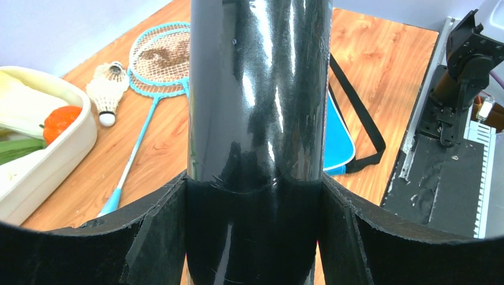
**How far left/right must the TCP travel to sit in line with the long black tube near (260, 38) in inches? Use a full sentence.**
The left-right offset of the long black tube near (260, 38) with respect to the end effector is 0.1 in right.

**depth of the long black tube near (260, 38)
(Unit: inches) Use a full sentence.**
The estimated depth of the long black tube near (260, 38) from the camera is 3.6 in.

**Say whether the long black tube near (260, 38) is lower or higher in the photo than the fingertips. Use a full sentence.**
In the photo, the long black tube near (260, 38) appears higher than the fingertips.

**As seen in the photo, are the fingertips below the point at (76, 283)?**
No.

